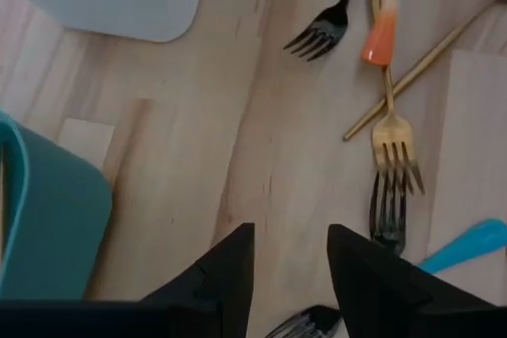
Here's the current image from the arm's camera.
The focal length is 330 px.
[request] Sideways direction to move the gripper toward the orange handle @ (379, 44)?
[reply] right
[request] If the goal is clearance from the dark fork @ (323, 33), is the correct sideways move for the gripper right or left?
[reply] left
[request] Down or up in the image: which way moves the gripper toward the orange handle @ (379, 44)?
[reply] up
